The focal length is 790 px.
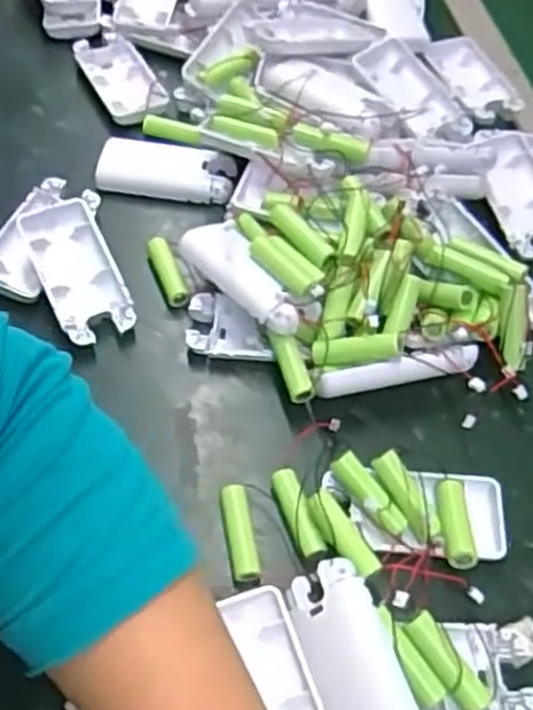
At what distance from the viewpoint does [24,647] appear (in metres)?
0.316

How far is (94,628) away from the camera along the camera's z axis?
302mm

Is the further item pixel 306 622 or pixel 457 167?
pixel 457 167

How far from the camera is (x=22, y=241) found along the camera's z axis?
50.0 centimetres

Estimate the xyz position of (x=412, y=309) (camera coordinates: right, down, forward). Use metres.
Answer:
(0.087, -0.027, 0.477)

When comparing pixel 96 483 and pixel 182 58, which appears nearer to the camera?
pixel 96 483

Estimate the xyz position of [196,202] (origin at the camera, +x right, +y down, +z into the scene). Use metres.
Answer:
(-0.048, -0.105, 0.549)

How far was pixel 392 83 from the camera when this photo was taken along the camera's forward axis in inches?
23.82

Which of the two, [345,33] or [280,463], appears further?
[345,33]

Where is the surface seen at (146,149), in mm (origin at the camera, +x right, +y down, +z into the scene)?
(-86, -146, 570)

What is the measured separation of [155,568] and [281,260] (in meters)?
0.213

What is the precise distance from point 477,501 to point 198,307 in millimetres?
200

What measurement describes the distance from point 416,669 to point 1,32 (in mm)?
586

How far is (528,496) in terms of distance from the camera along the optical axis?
44.0 centimetres

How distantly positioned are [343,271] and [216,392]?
0.104 m

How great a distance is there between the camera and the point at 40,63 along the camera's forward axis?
2.077 ft

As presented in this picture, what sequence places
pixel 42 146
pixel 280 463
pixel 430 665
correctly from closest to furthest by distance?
pixel 430 665 < pixel 280 463 < pixel 42 146

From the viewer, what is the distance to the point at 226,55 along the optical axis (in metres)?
0.594

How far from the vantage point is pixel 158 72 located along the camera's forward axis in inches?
24.27

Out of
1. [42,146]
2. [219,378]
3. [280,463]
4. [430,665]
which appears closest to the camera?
[430,665]

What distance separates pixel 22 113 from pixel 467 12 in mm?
401

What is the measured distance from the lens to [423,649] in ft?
1.205

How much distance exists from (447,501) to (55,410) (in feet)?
0.701
